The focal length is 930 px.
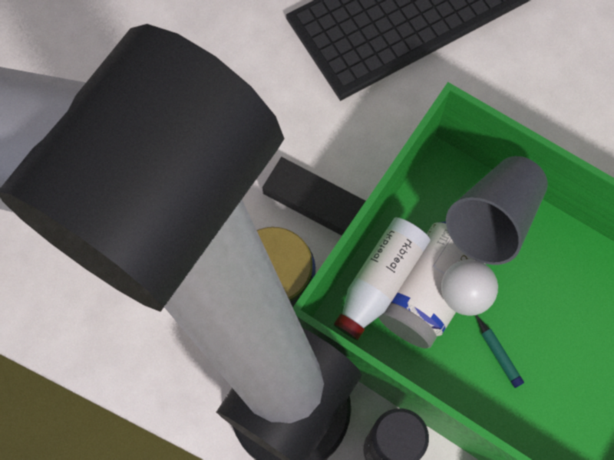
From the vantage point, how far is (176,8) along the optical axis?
45.36 inches

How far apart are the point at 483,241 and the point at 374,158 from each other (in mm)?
196

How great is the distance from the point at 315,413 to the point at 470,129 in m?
0.38

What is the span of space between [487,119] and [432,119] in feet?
0.19

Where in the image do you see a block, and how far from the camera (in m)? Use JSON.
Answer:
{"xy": [312, 196], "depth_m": 1.050}

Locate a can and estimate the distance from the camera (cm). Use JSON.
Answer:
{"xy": [397, 437], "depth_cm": 85.7}

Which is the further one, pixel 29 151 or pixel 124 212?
pixel 29 151

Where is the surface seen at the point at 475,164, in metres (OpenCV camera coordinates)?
(0.196, -0.076, 1.085)

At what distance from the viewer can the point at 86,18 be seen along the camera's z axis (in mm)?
1147

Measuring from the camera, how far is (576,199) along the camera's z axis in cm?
102.6

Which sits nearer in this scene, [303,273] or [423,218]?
[303,273]

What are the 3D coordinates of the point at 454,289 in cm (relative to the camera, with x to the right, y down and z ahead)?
(14.6, 5.9, 92.3)

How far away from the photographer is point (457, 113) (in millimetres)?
1018

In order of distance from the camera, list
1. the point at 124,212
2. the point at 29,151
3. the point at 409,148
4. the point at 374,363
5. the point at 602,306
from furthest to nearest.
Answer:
1. the point at 602,306
2. the point at 409,148
3. the point at 374,363
4. the point at 29,151
5. the point at 124,212

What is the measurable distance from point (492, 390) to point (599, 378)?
0.12 metres

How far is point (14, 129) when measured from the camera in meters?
0.45

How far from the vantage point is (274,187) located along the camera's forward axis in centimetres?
105.3

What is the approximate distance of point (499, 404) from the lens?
99.7cm

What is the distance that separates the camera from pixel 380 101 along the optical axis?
3.653ft
